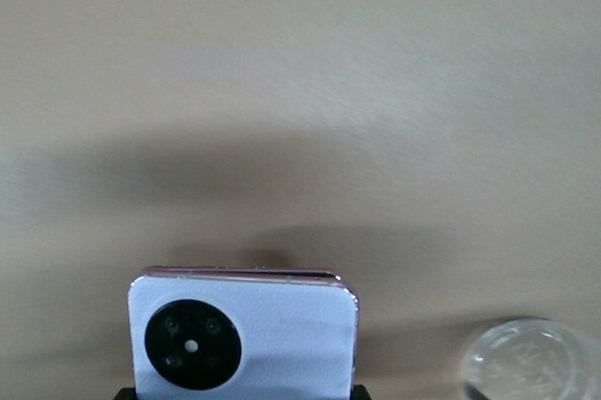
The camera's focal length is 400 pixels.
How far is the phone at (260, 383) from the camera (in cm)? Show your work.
Real span ≈ 7.4 cm
Edge pixels: (136, 382), (352, 384)
Span in pixels = √((352 − 136)² + (384 − 382)²) = 216 px
Distance = focal length × real span / span in pixels = 400 × 7.4 / 216 = 13.7 cm
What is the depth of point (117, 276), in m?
0.193
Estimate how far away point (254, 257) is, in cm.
18.9
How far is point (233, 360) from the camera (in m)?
0.133
